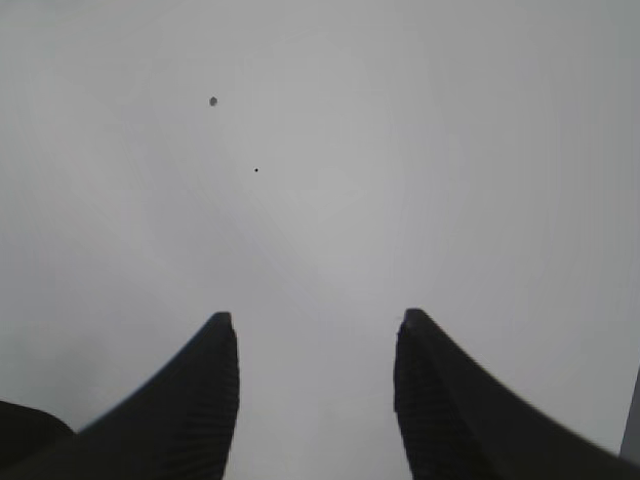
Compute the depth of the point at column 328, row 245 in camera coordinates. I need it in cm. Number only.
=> 37.9
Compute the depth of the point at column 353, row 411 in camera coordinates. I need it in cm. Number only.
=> 38.0
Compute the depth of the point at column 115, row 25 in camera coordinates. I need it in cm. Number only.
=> 35.0
